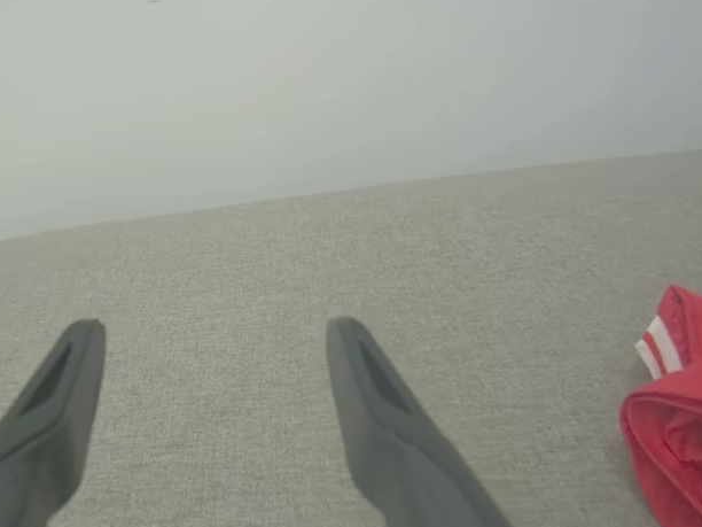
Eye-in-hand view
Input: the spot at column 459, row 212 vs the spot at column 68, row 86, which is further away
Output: spot at column 68, row 86
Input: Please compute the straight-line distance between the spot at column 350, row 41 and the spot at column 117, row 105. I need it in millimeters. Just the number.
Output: 272
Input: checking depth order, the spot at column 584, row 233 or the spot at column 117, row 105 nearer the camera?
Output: spot at column 584, row 233
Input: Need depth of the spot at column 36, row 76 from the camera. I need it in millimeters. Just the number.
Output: 597
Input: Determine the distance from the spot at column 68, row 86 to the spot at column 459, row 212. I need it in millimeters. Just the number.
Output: 471
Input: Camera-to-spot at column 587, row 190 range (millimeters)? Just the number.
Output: 439
